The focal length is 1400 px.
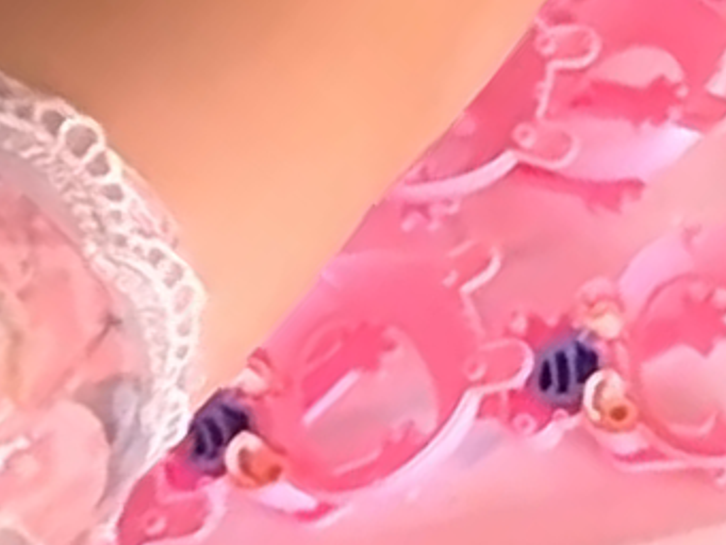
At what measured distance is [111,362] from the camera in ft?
0.642

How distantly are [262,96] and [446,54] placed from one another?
0.048 meters

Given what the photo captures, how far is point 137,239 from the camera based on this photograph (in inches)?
7.89

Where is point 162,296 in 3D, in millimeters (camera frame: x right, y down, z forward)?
(-28, 4, 204)

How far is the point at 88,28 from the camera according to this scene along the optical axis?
22.3 centimetres

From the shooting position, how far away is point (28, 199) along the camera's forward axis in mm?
191

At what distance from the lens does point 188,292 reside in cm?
20.7

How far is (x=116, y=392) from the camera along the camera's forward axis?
0.198 meters

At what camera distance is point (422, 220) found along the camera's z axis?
36.8 cm

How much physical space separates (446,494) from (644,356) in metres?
0.062

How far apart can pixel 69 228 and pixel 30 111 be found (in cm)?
1.8

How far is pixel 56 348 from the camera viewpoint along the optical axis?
0.187 meters

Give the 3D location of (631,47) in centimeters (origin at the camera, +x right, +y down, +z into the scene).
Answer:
(7.4, -6.2, 38.5)

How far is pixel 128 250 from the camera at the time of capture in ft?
0.653

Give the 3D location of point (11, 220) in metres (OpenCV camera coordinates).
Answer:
(-0.045, -0.007, 0.188)
